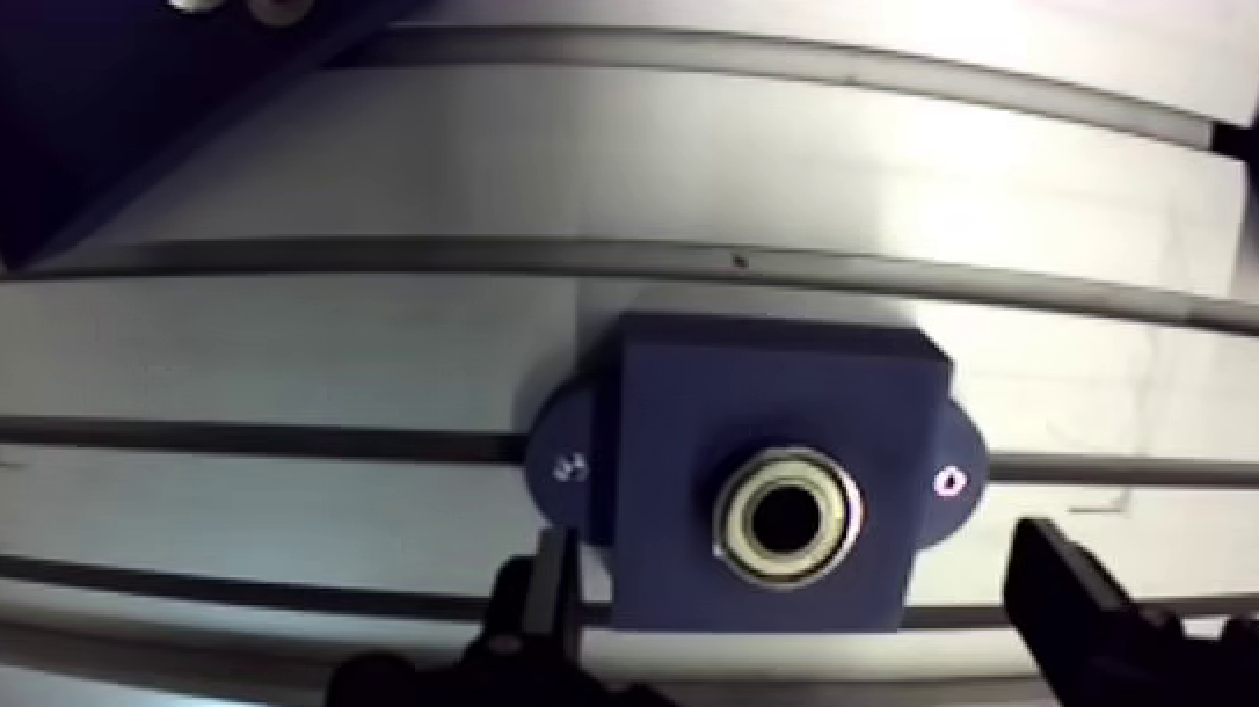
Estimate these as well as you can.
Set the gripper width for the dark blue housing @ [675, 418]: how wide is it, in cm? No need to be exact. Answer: 8
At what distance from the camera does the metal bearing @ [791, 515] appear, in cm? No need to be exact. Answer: 20
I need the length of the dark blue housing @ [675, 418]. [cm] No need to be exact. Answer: 12
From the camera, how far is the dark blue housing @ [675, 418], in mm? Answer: 195
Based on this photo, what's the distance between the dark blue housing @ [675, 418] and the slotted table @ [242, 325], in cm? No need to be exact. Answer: 11
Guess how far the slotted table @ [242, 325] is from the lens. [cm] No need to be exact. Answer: 21
